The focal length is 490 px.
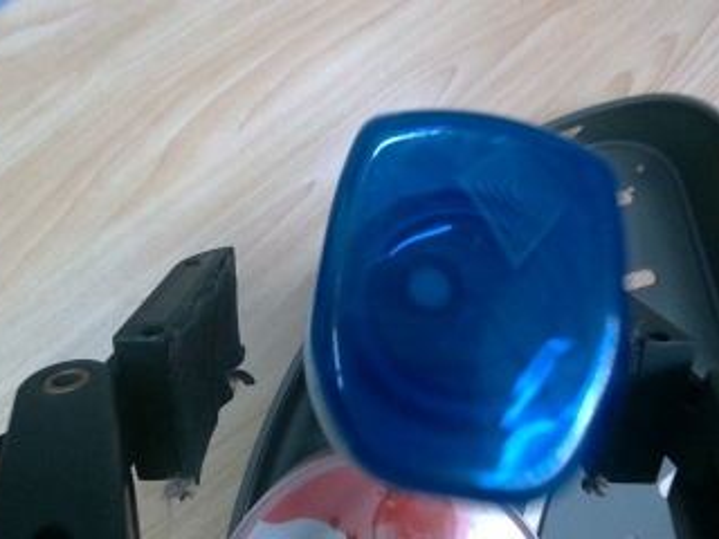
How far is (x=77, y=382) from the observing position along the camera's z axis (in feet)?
0.217

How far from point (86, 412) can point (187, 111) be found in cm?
21.4

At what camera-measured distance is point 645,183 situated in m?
0.243

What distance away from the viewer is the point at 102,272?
216mm

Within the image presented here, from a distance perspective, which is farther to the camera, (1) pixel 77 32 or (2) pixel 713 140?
(1) pixel 77 32

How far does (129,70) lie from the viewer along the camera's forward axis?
0.247m

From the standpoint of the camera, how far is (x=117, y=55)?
249 millimetres

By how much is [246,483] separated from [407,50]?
0.224 m

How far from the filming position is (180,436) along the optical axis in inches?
2.84

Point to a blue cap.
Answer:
(466, 304)

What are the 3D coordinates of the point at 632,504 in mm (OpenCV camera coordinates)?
(110, 95, 202)

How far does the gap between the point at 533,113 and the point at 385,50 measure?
3.28 inches

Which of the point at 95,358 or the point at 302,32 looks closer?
the point at 95,358

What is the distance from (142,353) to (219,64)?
0.222 meters

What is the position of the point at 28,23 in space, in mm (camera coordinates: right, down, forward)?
(-178, -133, 252)

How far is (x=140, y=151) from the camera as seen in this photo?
0.769 feet

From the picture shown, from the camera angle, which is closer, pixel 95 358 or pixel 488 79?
pixel 95 358

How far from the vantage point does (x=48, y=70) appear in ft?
0.801
